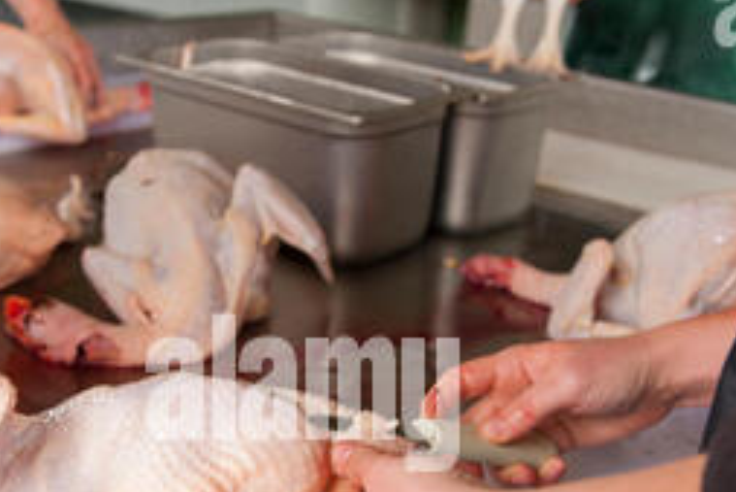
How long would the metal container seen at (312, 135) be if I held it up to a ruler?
Best guess, 1.1 feet.
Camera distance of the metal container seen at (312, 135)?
5.3 feet or so.
